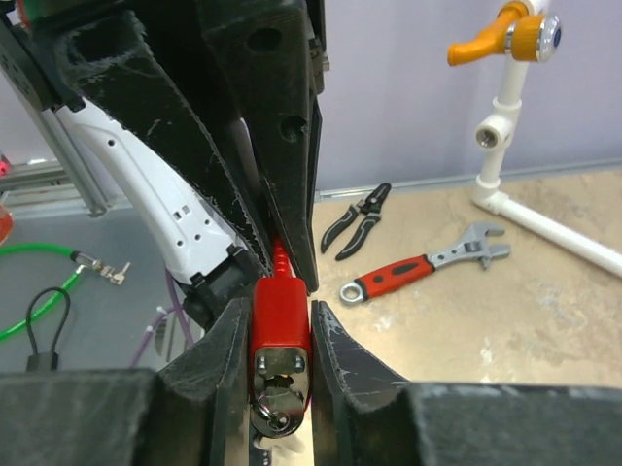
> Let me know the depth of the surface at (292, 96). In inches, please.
4.5
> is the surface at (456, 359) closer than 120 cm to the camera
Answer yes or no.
yes
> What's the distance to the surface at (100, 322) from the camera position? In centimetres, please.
56.3
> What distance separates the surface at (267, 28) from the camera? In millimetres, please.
94
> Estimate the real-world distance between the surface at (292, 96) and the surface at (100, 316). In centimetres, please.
56.0
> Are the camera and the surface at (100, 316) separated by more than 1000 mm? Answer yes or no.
no
